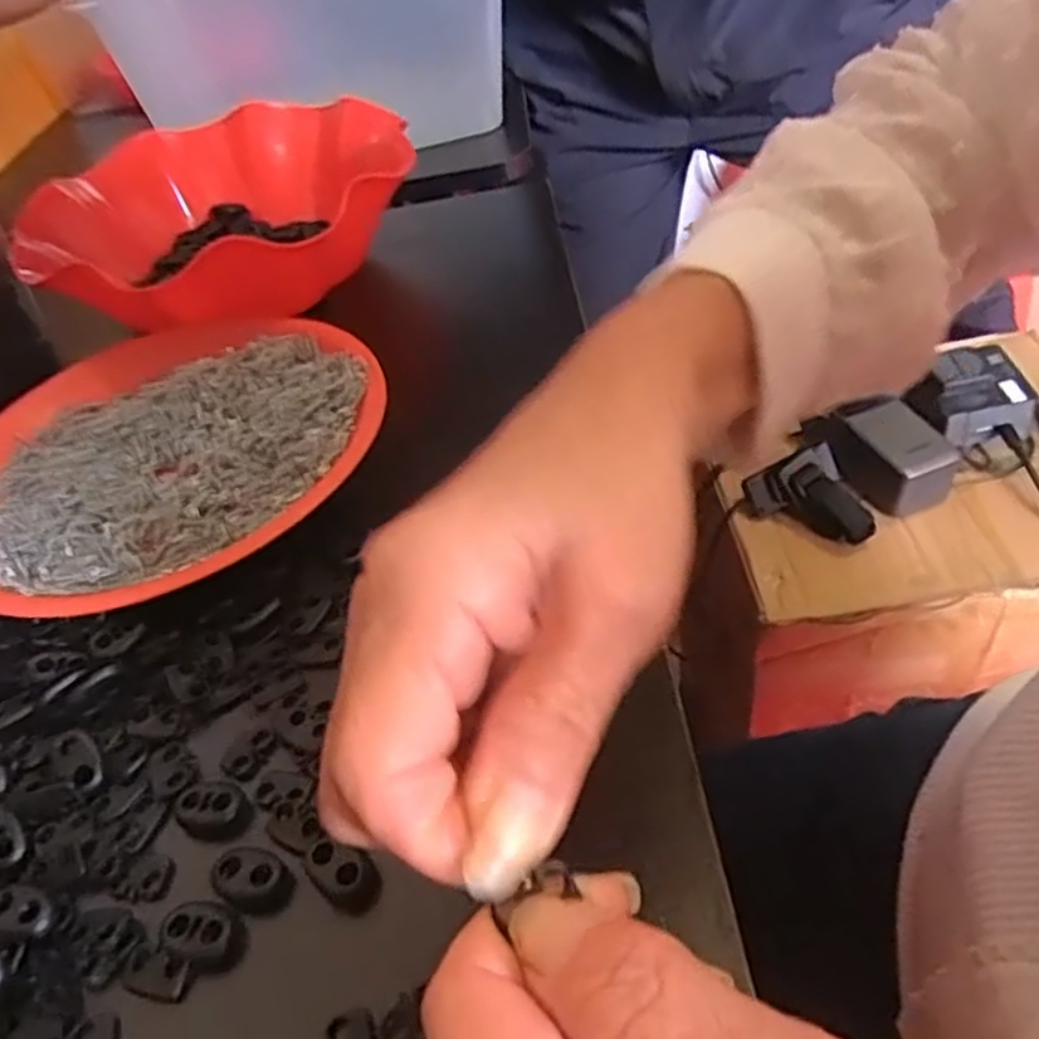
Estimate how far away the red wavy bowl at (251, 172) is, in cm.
49.6
